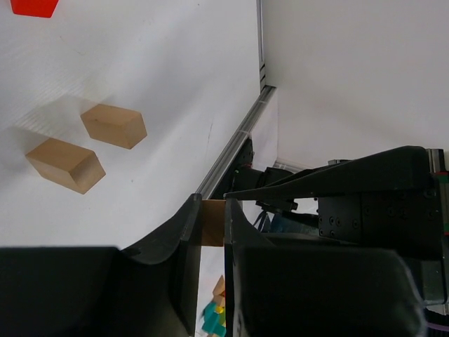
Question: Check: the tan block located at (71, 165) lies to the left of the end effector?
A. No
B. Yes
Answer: B. Yes

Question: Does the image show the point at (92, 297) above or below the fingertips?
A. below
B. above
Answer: A. below

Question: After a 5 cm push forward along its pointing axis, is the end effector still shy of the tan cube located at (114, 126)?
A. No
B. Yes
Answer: B. Yes

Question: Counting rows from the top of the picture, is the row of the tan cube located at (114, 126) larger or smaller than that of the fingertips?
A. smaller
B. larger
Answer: A. smaller

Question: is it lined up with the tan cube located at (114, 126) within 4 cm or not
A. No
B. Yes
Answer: A. No

